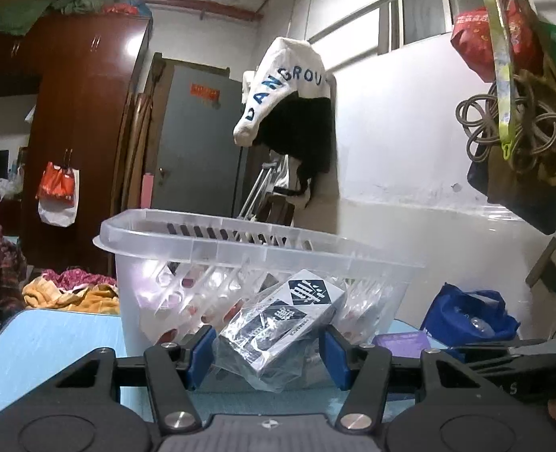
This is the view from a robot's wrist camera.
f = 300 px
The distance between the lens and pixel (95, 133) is 6 ft.
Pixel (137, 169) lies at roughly 8 ft from the camera.
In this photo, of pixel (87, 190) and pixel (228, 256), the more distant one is pixel (87, 190).
